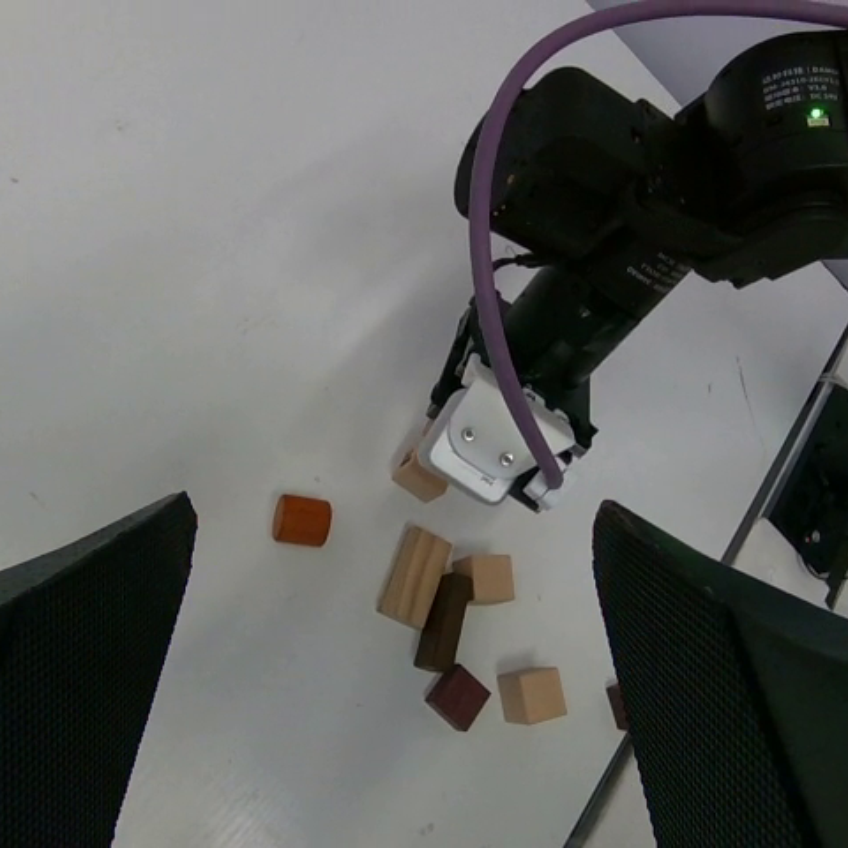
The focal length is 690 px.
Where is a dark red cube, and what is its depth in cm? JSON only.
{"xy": [456, 696], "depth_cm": 43.1}
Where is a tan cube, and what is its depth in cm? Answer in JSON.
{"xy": [530, 689], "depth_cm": 43.7}
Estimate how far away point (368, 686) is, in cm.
42.5
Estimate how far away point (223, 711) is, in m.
0.389
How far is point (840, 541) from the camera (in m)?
0.617
